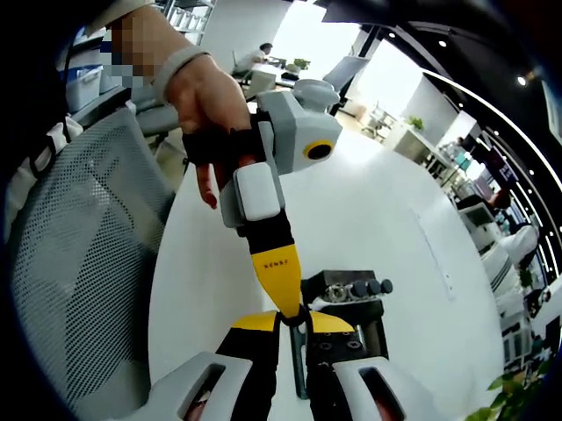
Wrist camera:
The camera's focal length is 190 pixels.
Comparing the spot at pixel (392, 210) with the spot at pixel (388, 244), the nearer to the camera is the spot at pixel (388, 244).
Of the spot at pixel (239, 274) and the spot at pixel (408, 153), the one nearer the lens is the spot at pixel (239, 274).
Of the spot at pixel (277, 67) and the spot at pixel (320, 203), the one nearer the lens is the spot at pixel (320, 203).
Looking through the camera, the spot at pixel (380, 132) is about 3.902 meters away.
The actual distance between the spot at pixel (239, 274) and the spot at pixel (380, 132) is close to 4.983 meters.
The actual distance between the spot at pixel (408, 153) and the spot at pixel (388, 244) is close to 4.190 meters.
